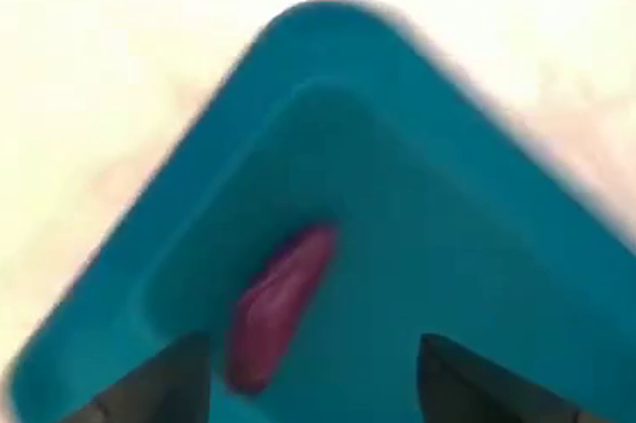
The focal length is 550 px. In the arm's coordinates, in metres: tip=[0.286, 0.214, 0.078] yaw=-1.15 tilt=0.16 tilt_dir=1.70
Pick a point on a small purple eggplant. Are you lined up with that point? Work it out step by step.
Small purple eggplant: at (273, 304)
Going straight down, the gripper lands at: (333, 247)
Gap right in the picture: about -0.018 m
Gap up in the picture: about -0.017 m
Picture right, in the arm's axes = (cos(yaw), sin(yaw)) = (cos(-1.15), sin(-1.15)) = (0.408, -0.913)
Picture up, in the arm's axes = (-sin(yaw), cos(yaw)) = (0.913, 0.408)
Move = gap right * picture right + gap up * picture up = -0.018 * (0.408, -0.913) + (-0.017) * (0.913, 0.408) = (-0.023, 0.009) m
Goal = tip + move = (0.286, 0.214) + (-0.023, 0.009) = (0.263, 0.223) m
Length of the move = sqrt((-0.023)^2 + 0.009^2) = 0.025 m
Lined up (within 0.02 m)? 0.025 >= 0.02, so no
